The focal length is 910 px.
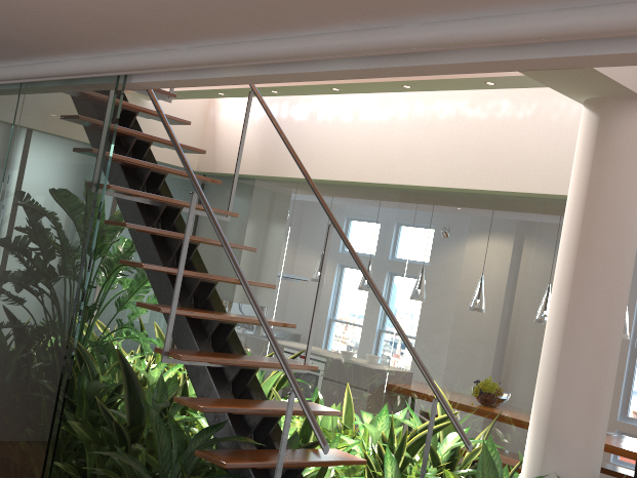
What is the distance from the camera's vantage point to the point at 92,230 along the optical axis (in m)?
3.92

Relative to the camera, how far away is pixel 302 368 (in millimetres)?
4137

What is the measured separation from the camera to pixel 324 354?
6.26 m

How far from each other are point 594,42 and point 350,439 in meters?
3.21

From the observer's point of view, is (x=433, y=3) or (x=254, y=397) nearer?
(x=433, y=3)

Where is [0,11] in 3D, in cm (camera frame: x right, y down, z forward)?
(-117, -83, 341)

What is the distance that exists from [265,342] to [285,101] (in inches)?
70.5

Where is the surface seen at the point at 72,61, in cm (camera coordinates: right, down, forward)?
(-107, -77, 401)

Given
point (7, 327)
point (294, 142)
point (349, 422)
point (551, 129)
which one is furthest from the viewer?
point (294, 142)

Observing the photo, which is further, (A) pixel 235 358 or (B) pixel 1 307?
(B) pixel 1 307

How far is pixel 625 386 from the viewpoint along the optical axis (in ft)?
31.3

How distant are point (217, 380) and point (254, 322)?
0.36 m

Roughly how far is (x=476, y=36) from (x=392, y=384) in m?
3.69

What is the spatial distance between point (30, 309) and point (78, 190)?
603 mm

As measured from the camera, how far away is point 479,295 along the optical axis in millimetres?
5392

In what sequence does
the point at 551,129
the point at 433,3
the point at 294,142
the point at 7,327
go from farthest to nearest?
the point at 294,142 > the point at 551,129 > the point at 7,327 > the point at 433,3

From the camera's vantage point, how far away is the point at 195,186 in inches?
148

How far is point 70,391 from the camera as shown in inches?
206

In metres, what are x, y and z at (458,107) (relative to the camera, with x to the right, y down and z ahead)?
(0.86, -0.81, 5.56)

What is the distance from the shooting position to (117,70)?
148 inches

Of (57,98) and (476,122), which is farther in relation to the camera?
(476,122)

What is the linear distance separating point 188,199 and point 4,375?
3475 mm

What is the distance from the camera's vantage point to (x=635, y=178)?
12.6 ft
